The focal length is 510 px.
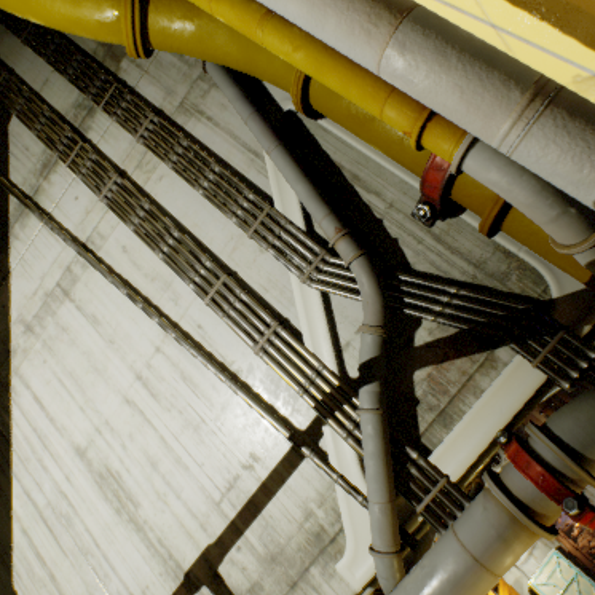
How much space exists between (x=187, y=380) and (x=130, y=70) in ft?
13.9

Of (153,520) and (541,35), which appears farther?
(153,520)

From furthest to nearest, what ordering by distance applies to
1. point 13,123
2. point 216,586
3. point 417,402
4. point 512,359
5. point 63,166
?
point 13,123 → point 63,166 → point 216,586 → point 417,402 → point 512,359

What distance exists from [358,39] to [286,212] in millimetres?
3912

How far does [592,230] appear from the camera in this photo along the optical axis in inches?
102

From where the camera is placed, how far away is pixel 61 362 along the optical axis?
668cm

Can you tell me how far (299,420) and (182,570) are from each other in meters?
2.15

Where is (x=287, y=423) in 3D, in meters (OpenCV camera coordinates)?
(-0.11, 1.30, 5.43)

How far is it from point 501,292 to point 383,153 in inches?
66.2

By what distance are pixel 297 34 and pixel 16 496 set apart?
6.71 metres

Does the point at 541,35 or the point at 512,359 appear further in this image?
the point at 512,359

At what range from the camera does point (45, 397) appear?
6.72 metres

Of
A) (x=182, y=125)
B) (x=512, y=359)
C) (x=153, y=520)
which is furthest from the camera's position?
(x=182, y=125)

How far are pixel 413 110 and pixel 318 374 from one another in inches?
122

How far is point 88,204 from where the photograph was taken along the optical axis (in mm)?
6774

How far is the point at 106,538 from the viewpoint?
615cm

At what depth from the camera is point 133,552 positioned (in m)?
5.99

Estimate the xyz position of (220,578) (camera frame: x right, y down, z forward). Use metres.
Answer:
(-0.82, 2.94, 5.55)

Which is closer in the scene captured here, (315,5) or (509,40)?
(315,5)

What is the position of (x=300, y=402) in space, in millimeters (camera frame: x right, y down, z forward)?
(26, 1079, 5394)

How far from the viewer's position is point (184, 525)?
5774 millimetres

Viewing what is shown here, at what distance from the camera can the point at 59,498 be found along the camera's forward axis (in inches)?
255

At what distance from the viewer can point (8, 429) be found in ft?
22.7
